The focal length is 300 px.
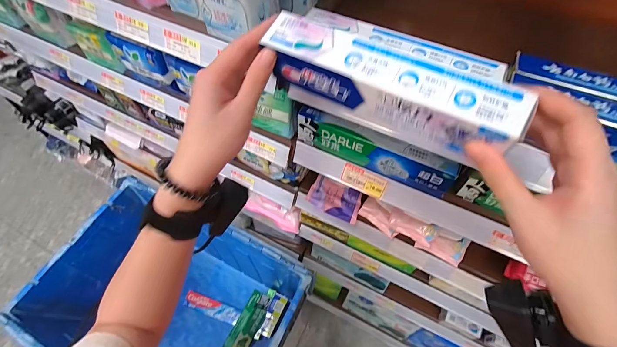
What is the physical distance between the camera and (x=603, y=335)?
0.644 ft

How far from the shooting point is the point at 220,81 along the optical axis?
0.849 feet

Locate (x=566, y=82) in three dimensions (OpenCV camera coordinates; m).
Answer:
(0.240, -0.084, 0.279)

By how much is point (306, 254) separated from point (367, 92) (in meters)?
0.867

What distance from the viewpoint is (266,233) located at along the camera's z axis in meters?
1.079

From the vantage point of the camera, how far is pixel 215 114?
0.845 feet

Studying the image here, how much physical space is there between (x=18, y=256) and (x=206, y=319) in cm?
144.8

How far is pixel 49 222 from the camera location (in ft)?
5.879

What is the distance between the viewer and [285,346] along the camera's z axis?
1299mm

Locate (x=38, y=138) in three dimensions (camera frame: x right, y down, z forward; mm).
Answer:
(-1800, -236, 2002)

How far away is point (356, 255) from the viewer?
0.742 metres

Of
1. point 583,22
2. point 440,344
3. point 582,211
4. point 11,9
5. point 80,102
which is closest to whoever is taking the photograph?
point 582,211

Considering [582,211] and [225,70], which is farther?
[225,70]

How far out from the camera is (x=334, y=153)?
471 mm

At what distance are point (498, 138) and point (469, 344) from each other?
37.43 inches

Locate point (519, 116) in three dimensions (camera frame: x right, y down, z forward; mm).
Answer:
(140, -38, 199)

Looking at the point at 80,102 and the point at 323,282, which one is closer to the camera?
the point at 80,102

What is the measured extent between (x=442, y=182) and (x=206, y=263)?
88.0 centimetres

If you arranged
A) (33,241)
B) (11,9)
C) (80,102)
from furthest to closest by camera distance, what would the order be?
(33,241)
(80,102)
(11,9)

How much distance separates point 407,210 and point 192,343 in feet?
2.708

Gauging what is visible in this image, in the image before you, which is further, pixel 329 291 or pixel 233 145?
pixel 329 291

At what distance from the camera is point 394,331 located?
3.646ft

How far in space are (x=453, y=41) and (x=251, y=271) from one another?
0.869 meters
